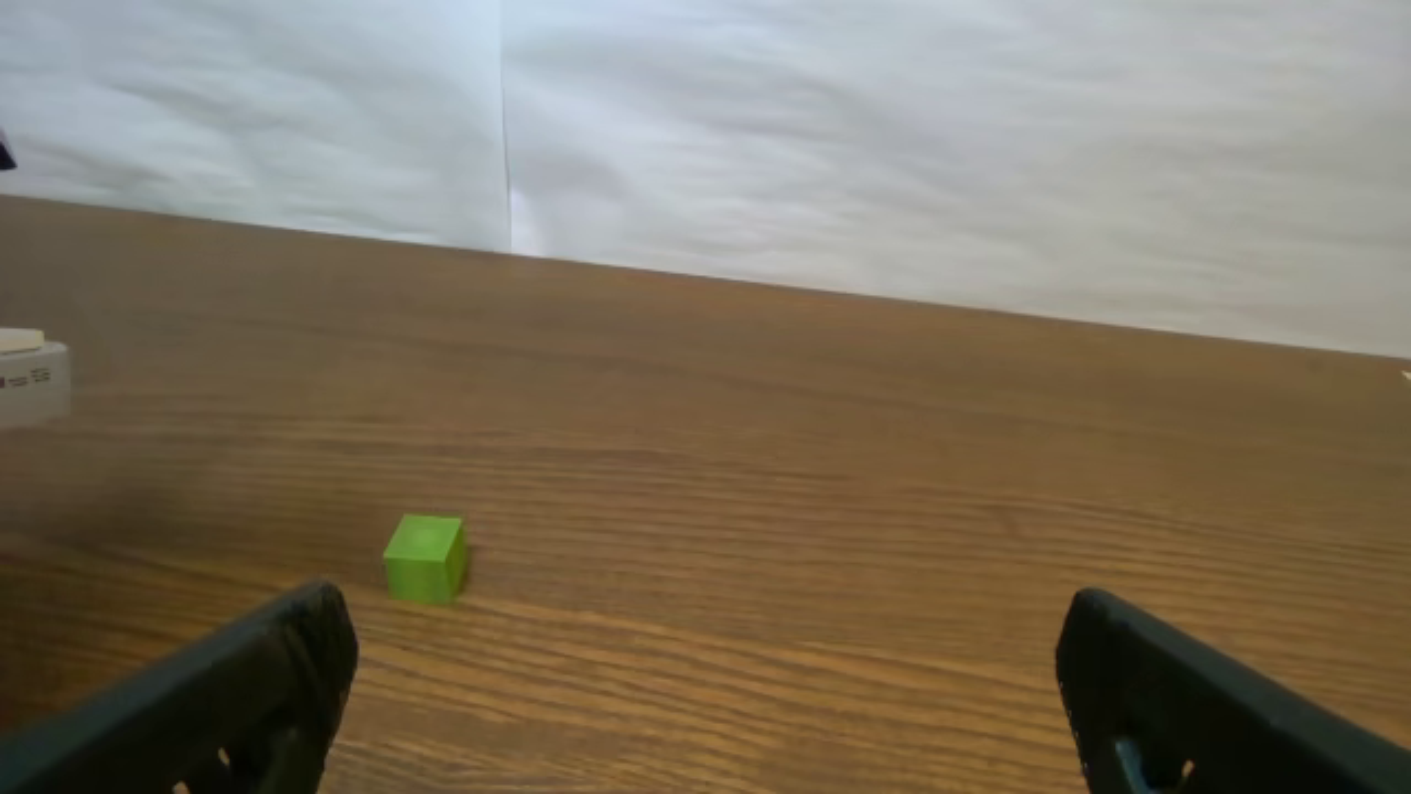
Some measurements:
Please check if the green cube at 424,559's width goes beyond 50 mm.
nope
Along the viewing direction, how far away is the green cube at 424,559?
The green cube at 424,559 sits about 31 cm away.
